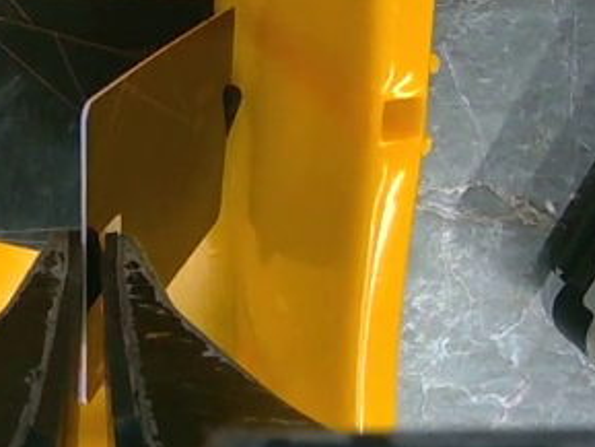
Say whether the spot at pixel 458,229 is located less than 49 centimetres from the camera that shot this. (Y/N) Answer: Y
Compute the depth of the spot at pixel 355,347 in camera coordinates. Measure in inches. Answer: 6.5 inches
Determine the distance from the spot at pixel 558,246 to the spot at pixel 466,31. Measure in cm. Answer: 7.2 centimetres
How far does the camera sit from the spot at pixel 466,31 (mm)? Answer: 233 millimetres
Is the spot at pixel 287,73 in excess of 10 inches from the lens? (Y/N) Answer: N
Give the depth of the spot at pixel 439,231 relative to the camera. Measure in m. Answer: 0.257 metres
